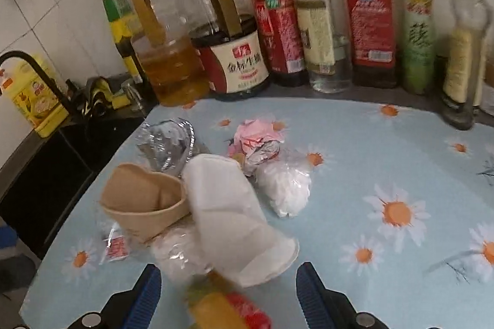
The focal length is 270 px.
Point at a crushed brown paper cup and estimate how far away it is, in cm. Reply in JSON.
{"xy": [143, 198], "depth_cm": 21.3}
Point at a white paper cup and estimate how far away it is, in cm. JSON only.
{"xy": [233, 220], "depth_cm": 16.7}
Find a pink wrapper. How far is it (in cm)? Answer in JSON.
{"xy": [257, 132], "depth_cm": 24.4}
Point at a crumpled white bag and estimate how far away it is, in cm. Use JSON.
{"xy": [285, 185], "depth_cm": 20.7}
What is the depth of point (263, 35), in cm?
31.2
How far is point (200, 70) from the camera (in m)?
0.391
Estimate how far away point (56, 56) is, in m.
0.590
